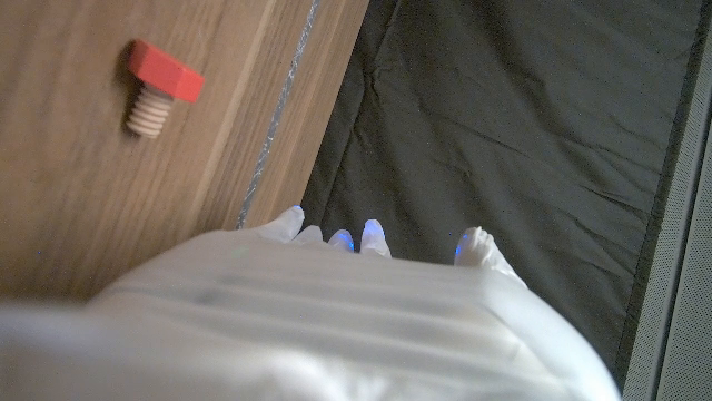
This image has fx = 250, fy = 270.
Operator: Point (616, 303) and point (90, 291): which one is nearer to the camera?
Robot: Point (90, 291).
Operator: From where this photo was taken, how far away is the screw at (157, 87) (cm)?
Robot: 10 cm.
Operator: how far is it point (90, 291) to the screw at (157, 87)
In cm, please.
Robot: 9 cm.
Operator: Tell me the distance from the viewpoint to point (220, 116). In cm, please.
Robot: 17 cm.
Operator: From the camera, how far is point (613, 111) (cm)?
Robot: 60 cm.
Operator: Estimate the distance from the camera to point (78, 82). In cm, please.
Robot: 9 cm.
